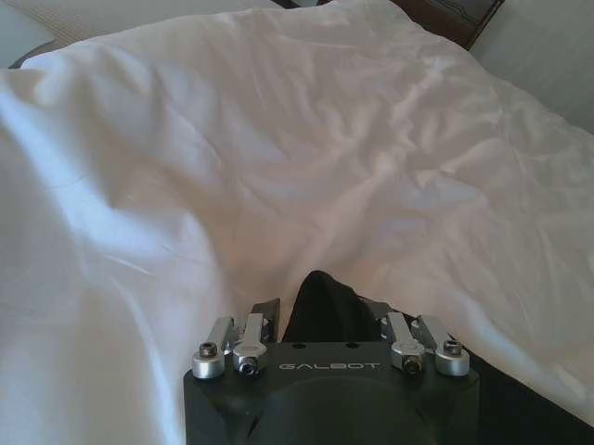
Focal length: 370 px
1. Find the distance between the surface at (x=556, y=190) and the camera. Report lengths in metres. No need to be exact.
0.58
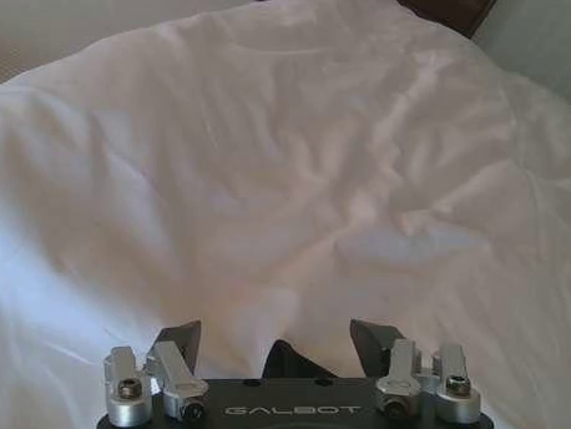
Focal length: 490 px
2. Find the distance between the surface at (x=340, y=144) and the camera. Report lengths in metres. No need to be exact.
0.50
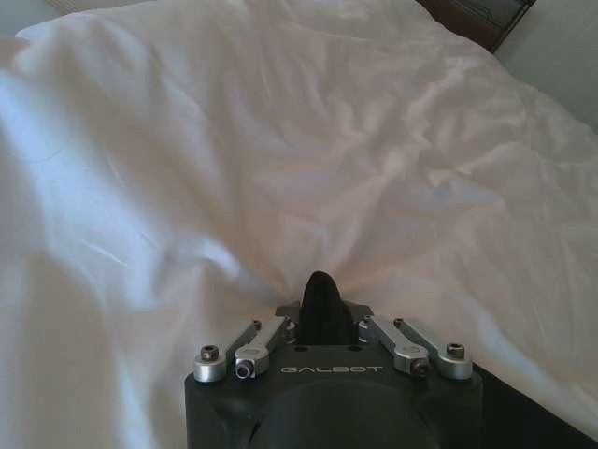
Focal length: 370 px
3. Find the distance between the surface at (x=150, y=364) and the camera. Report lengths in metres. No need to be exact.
0.14
